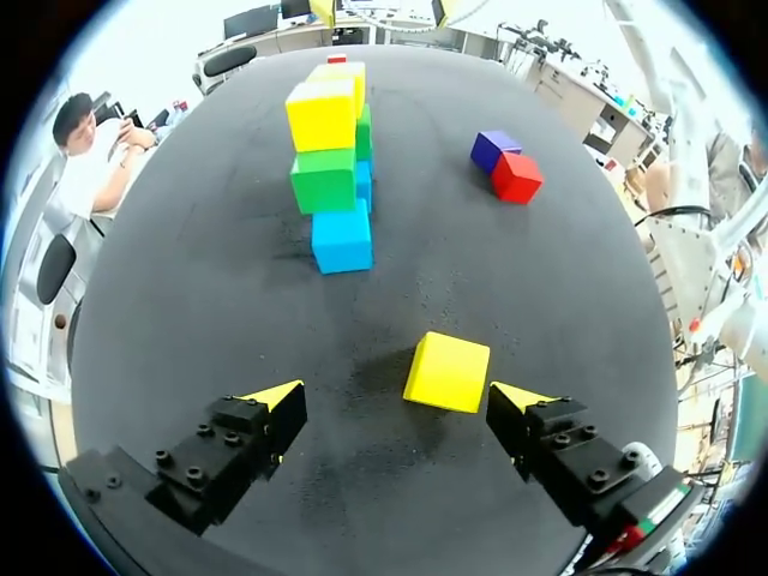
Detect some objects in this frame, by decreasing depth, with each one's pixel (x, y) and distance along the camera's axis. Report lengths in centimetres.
- purple cube: [489, 147]; 18.0 cm
- red cube: [516, 178]; 16.1 cm
- blue cube: [364, 173]; 14.4 cm
- green cube: [364, 136]; 13.0 cm
- blue cube: [341, 240]; 12.3 cm
- green cube: [323, 180]; 10.7 cm
- yellow cube: [447, 372]; 10.2 cm
- yellow cube: [321, 115]; 9.0 cm

